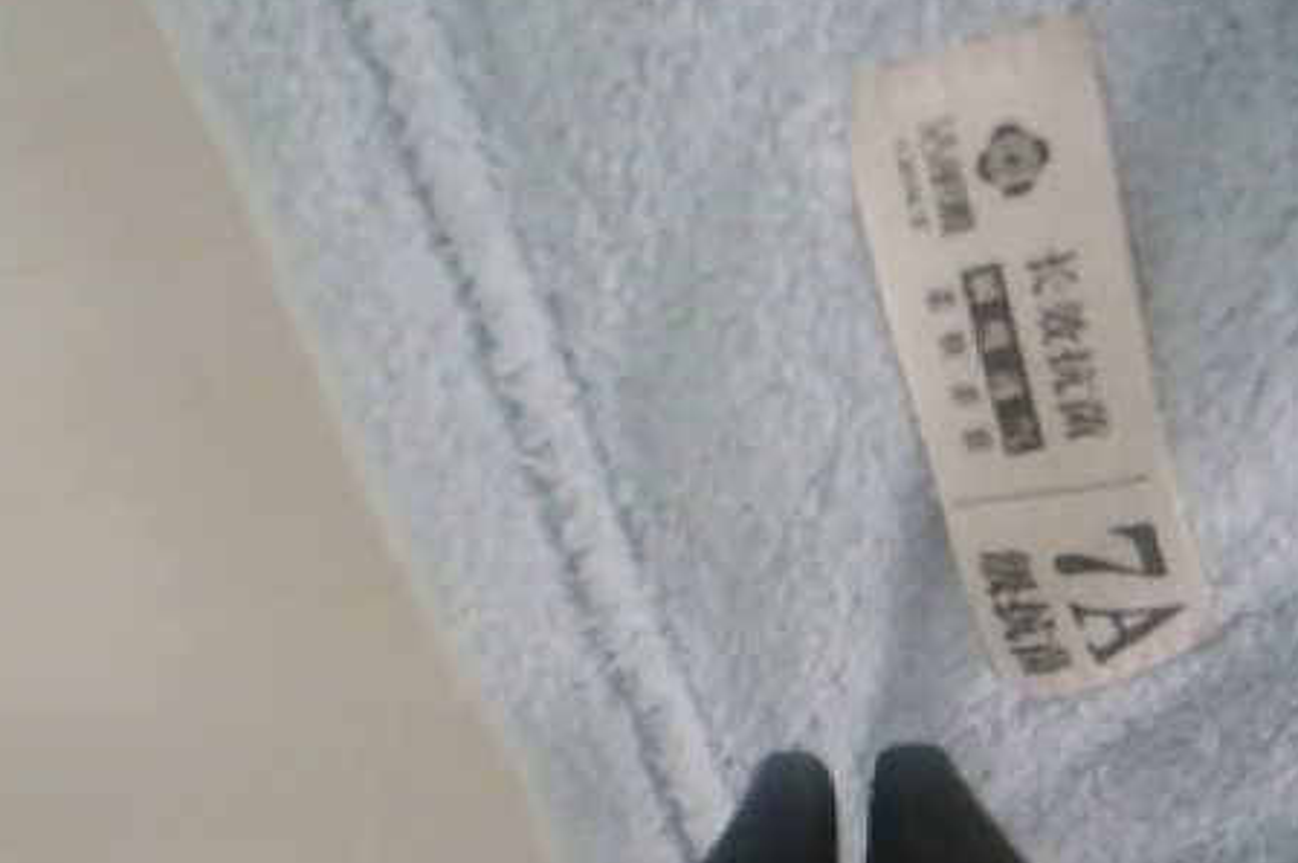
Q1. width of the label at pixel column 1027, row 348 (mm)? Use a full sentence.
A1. Measured across, the label at pixel column 1027, row 348 comes to 21 mm.

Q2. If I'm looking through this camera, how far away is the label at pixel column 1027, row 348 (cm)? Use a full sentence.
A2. From the viewpoint of this photo, the label at pixel column 1027, row 348 is 12.0 cm away.

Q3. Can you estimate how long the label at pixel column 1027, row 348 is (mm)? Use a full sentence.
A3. Based on the photo, the length of the label at pixel column 1027, row 348 is estimated at 58 mm.

